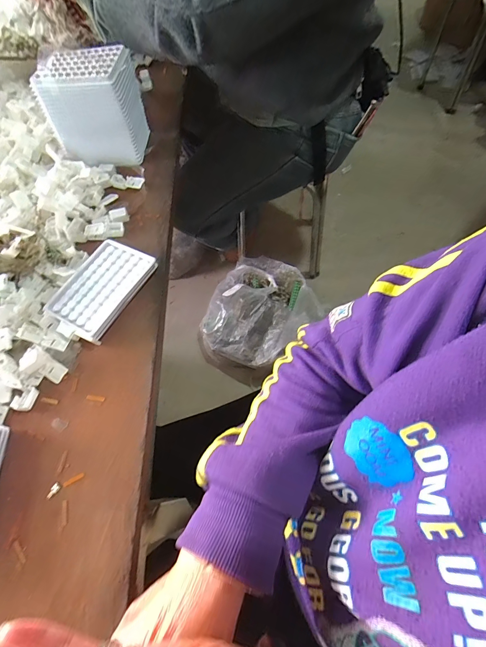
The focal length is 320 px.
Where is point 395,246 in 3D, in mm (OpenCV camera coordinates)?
(580, -292, 1225)

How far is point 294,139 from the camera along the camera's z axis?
2.314ft

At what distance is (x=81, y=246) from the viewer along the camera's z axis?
47.1 centimetres

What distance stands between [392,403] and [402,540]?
7.9 centimetres

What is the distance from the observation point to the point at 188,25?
18.52 inches

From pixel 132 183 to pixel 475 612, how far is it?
0.595 m

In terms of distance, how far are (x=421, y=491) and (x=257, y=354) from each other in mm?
779

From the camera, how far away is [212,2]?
0.456 metres

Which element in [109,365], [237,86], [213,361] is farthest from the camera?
[213,361]

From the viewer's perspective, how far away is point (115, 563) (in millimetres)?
288

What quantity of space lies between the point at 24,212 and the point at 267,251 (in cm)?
100.0

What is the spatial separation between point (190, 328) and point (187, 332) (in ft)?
0.060

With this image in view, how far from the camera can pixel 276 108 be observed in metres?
0.697

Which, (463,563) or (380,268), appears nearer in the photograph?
(463,563)

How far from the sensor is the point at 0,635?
0.552 feet

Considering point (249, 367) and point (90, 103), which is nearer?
point (90, 103)

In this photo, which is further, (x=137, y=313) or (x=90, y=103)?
(x=90, y=103)

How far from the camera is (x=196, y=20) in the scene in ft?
1.519

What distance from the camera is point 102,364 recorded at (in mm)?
381

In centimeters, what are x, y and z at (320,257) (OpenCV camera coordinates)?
(28.2, -24.1, 117.7)

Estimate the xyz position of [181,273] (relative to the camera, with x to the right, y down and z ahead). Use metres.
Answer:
(-0.243, -0.198, 1.264)

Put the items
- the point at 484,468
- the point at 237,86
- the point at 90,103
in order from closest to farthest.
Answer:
the point at 484,468 < the point at 90,103 < the point at 237,86

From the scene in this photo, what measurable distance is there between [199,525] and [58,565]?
16.8 cm
